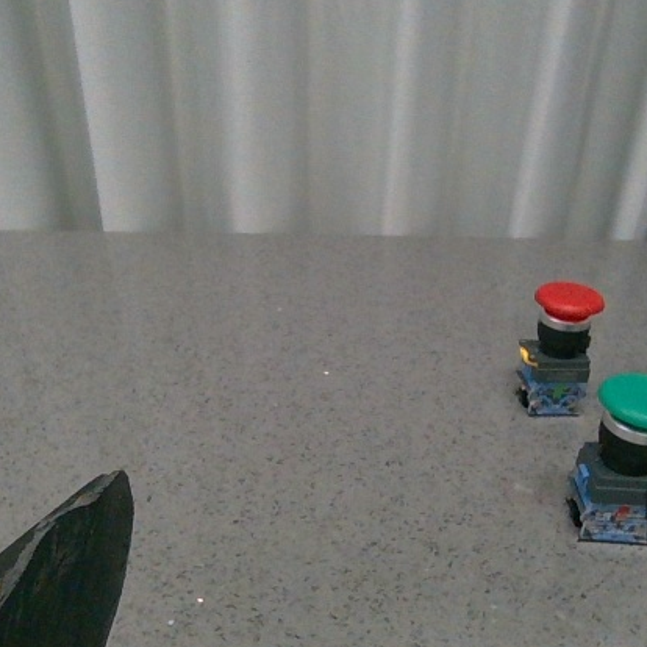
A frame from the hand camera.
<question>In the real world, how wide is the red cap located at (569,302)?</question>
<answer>Looks like 3.6 centimeters.</answer>
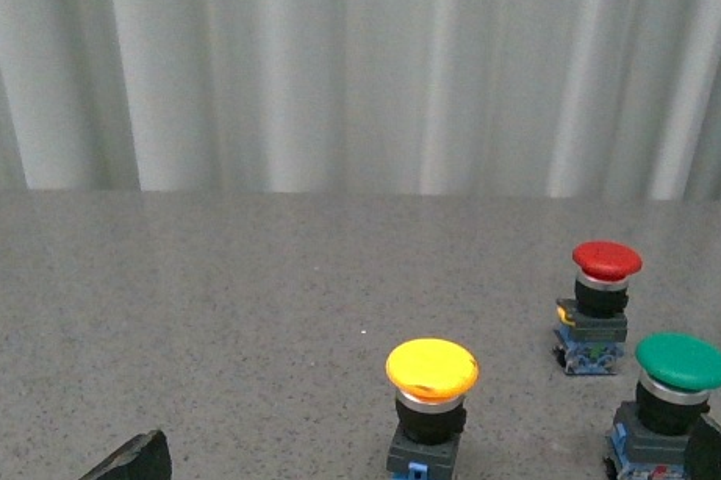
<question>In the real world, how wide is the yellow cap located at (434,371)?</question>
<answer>Looks like 3.8 centimeters.</answer>
